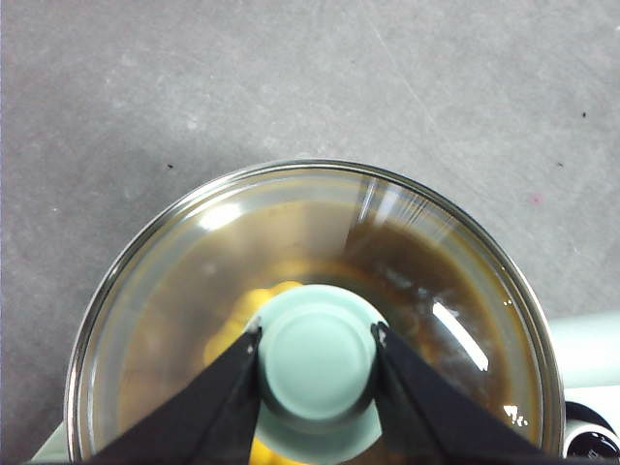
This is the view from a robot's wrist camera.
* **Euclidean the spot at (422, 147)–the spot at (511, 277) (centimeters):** 19.8
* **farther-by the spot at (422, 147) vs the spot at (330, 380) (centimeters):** 23.8
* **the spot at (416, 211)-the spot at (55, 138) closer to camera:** spot at (416, 211)
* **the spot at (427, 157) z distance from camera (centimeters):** 33.6
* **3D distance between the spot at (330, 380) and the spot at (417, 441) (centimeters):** 2.5
